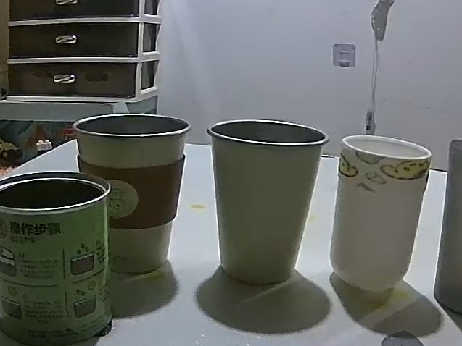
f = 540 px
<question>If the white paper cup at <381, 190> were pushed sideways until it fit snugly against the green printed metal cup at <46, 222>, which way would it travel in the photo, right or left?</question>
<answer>left</answer>
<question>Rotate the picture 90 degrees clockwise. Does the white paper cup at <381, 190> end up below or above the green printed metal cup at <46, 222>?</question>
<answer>below</answer>
